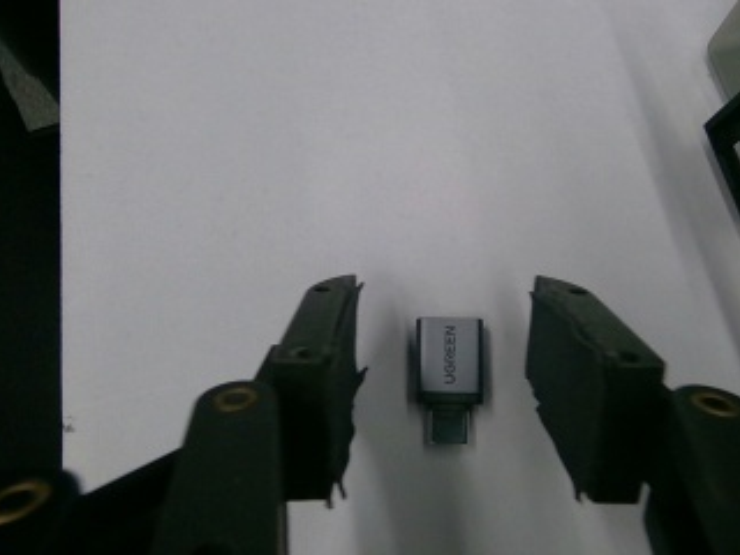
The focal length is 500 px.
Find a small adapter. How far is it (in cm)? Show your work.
Location: (447, 336)
Edge pixels: (449, 320), (449, 442)
Apparent size = 442 - 320 = 122 px
Actual size ~ 2.6 cm
Depth = focal length * actual size / apparent size = 500 * 2.6 / 122 = 10.7 cm
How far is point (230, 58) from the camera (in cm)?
14.1
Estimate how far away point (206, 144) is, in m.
0.134
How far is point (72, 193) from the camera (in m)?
0.132
